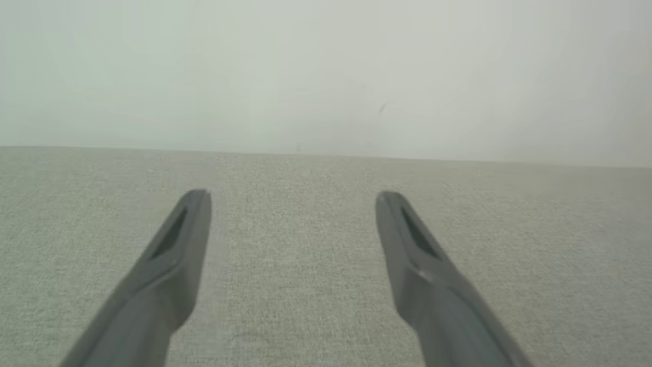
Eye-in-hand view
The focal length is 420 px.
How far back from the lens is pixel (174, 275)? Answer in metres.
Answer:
About 0.08 m.
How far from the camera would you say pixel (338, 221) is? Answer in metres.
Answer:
About 0.33 m.
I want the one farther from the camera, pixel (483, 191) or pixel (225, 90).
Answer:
Pixel (225, 90).
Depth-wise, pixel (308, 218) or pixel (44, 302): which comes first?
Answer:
Pixel (44, 302).
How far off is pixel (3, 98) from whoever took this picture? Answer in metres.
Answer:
About 0.52 m.
